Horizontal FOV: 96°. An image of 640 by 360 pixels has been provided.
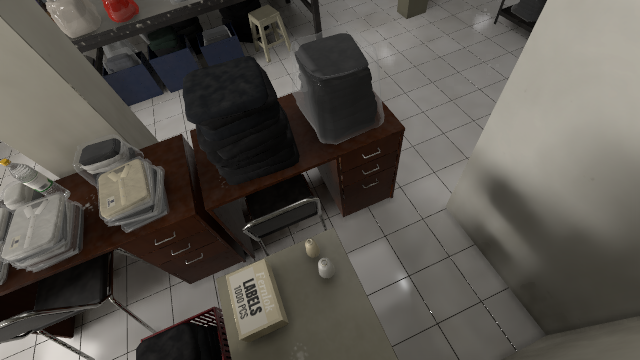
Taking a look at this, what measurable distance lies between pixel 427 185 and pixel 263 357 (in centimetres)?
171.5

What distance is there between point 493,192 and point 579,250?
454 millimetres

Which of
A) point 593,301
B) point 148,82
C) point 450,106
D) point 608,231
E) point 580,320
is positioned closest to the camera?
point 608,231

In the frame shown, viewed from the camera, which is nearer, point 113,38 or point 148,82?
point 113,38

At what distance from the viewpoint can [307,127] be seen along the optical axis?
1.69m

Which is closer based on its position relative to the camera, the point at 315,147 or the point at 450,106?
the point at 315,147

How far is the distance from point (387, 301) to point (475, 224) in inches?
29.66

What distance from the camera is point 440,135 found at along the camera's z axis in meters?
2.52

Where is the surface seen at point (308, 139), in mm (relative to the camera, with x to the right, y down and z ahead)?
(-65, -230, 1634)

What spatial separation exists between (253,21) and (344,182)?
2.47m

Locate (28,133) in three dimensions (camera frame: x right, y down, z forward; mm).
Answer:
(-1479, -236, 1460)

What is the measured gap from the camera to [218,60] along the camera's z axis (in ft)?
10.76

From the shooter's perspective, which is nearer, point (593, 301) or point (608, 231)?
point (608, 231)

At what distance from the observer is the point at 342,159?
160.3 centimetres

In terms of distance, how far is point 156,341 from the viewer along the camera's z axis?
1.33m

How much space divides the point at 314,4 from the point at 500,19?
2.18 m

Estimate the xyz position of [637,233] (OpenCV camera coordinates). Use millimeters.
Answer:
(1077, 182, 976)

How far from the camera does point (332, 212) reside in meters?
2.23

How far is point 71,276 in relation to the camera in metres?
1.67

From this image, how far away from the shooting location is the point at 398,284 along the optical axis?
1876mm

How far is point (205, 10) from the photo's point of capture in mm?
2815

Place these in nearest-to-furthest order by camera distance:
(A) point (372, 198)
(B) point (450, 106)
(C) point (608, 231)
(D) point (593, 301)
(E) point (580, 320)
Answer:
(C) point (608, 231) < (D) point (593, 301) < (E) point (580, 320) < (A) point (372, 198) < (B) point (450, 106)

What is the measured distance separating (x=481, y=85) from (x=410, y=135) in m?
0.96
